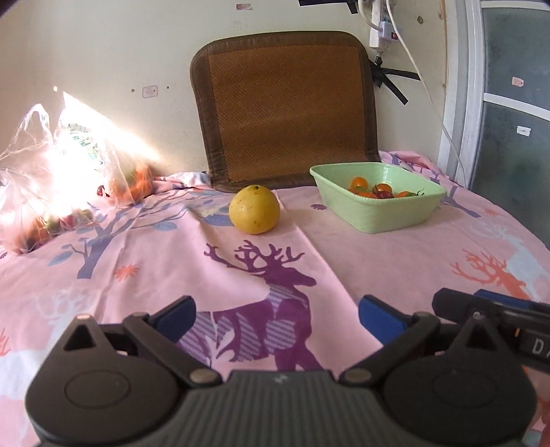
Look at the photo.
Q: Tell me how much more distant point x=263, y=159 is than point x=219, y=281.
a) 14.1 cm
b) 6.6 cm
c) 30.1 cm
A: c) 30.1 cm
Q: Camera-to-point x=190, y=132 range?
a) 50.6 cm
b) 30.0 cm
c) 85.3 cm
d) 143.8 cm
A: a) 50.6 cm
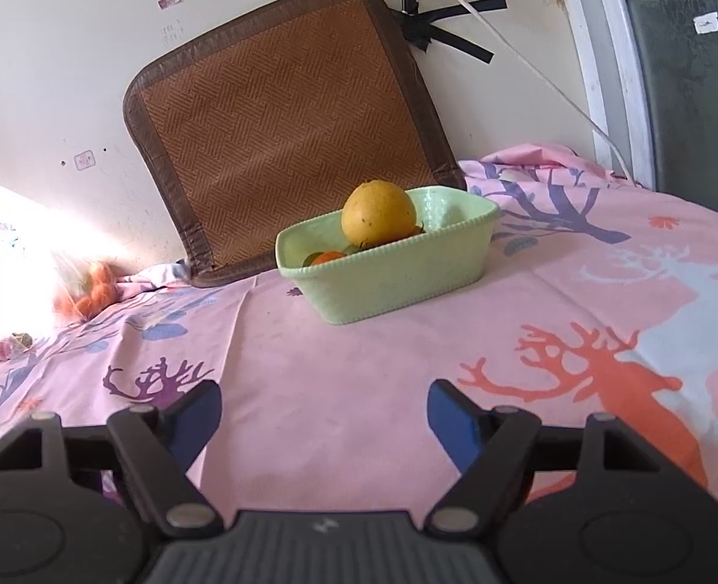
Q: Tell me how much more distant point x=226, y=54 is than point x=48, y=424.
a) 185.5 cm
b) 43.1 cm
c) 20.7 cm
d) 89.4 cm
A: b) 43.1 cm
Q: Camera-to-point x=281, y=491 range?
a) 39.0 cm
b) 19.5 cm
A: b) 19.5 cm
